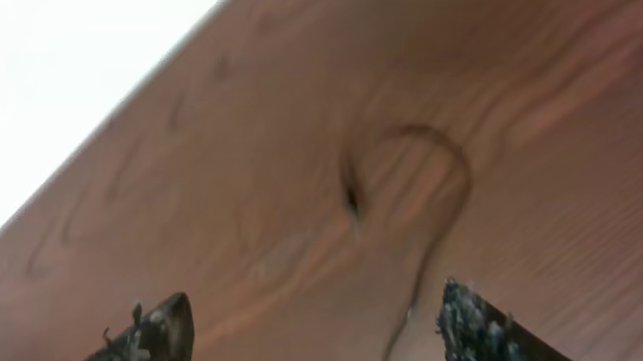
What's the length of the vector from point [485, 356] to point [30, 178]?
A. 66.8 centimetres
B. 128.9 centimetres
A
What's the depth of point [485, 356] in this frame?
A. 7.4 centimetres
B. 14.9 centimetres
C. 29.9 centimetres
A
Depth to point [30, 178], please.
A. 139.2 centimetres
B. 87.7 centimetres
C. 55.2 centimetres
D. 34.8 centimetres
C
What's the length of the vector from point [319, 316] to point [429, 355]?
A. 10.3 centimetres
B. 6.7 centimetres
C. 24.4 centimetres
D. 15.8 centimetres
A
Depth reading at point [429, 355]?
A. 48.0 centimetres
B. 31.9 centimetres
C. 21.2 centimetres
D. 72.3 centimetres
B
